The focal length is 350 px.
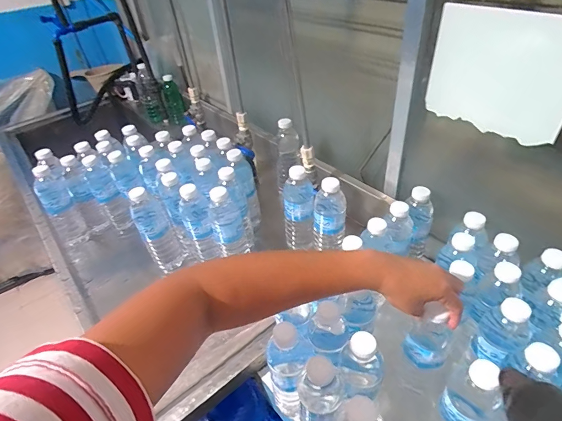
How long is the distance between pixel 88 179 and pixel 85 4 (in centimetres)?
143.6

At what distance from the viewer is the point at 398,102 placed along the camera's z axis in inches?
25.72

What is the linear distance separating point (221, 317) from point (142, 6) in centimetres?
175.4

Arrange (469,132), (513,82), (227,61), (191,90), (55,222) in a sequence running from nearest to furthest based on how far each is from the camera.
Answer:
1. (513,82)
2. (469,132)
3. (55,222)
4. (191,90)
5. (227,61)

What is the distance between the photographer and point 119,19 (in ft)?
4.371

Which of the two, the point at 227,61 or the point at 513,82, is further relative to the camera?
the point at 227,61

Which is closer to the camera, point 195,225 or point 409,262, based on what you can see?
point 409,262

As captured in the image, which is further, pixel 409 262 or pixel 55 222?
pixel 55 222

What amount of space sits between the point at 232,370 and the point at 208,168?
392mm

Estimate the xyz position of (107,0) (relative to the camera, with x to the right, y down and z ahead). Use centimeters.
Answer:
(-89.8, -108.9, 183.0)

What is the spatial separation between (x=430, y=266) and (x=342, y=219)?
0.800 feet

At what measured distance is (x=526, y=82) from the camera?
494 mm

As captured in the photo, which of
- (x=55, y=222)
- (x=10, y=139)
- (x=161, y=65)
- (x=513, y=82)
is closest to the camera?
(x=513, y=82)

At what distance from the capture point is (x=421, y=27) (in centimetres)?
56.0

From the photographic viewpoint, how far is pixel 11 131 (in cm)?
164.5

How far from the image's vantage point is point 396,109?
2.179 feet

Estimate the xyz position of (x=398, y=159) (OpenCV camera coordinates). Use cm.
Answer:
(23.9, -10.4, 71.9)

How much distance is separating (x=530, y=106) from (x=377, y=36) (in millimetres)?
599

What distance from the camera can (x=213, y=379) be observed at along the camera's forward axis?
585 millimetres

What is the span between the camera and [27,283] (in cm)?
199.3

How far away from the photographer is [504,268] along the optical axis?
0.505 meters

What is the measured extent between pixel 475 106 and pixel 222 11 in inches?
35.69

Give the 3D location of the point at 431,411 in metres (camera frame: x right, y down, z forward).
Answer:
(0.234, 0.312, 0.547)
